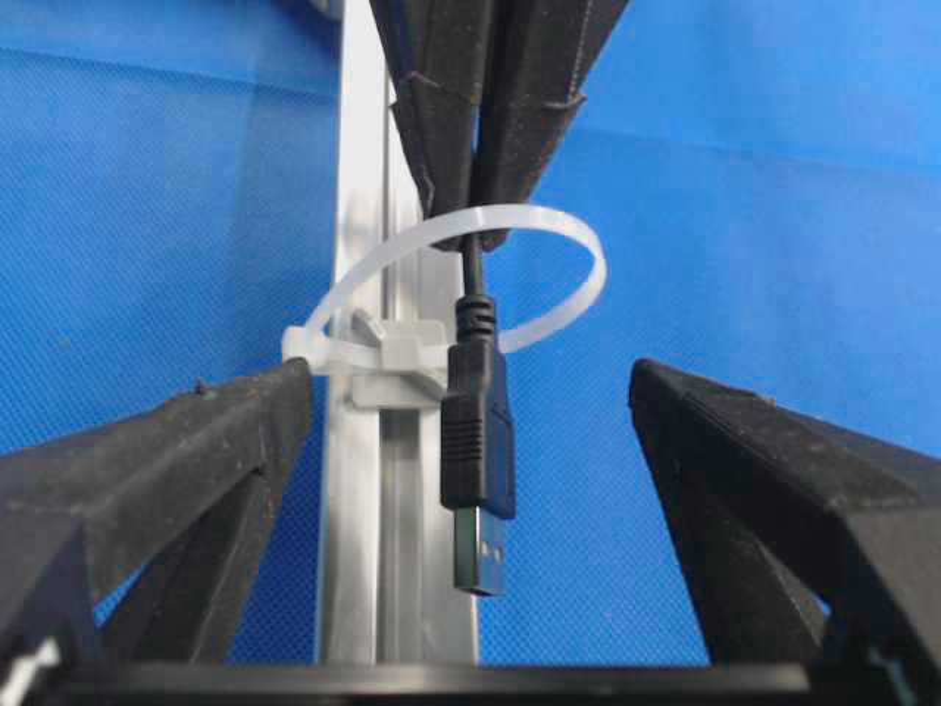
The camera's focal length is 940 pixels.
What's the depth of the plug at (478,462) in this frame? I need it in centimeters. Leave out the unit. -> 14.6
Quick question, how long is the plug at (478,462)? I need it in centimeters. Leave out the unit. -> 5.0
